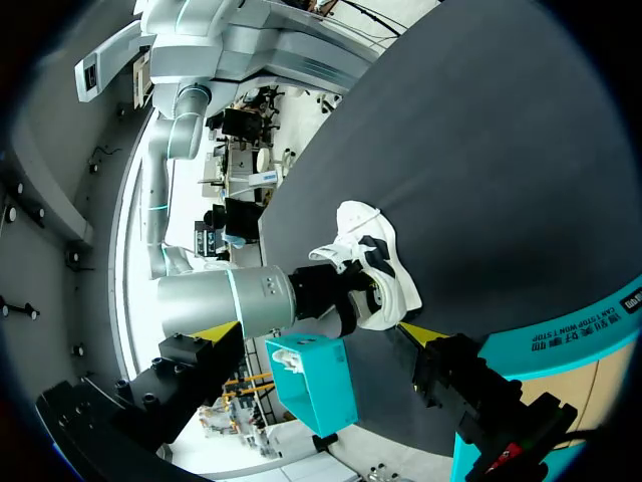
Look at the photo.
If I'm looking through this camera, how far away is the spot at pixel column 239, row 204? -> 231.9 cm
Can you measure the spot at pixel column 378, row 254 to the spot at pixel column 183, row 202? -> 367.0 cm
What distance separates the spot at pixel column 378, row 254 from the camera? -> 37.9 cm
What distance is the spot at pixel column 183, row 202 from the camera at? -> 302.6 cm
